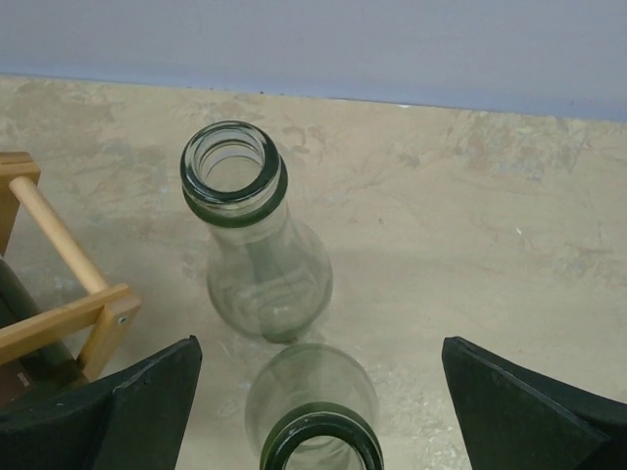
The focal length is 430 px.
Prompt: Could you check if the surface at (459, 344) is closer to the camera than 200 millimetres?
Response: Yes

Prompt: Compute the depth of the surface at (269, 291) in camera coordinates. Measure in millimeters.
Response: 222

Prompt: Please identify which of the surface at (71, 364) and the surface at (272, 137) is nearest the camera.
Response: surface at (71, 364)

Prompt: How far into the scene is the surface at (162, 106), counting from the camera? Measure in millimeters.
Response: 473

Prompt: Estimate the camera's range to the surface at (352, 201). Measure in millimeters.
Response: 443

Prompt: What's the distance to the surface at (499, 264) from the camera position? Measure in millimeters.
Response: 425

